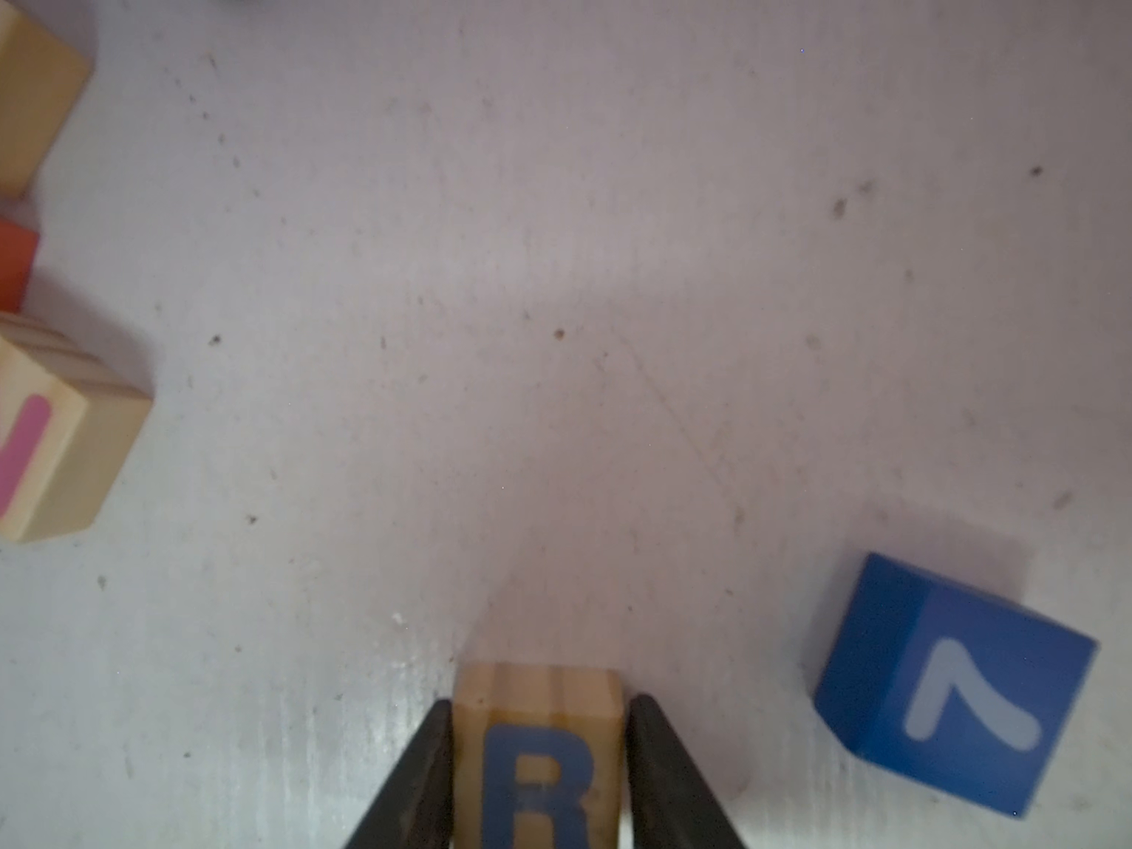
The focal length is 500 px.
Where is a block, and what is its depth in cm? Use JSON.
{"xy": [953, 675], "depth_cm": 7.9}
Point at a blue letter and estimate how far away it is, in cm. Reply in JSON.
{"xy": [510, 740], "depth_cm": 8.2}
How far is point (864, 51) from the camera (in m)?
0.09
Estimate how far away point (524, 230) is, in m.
0.09
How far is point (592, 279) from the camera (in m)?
0.09
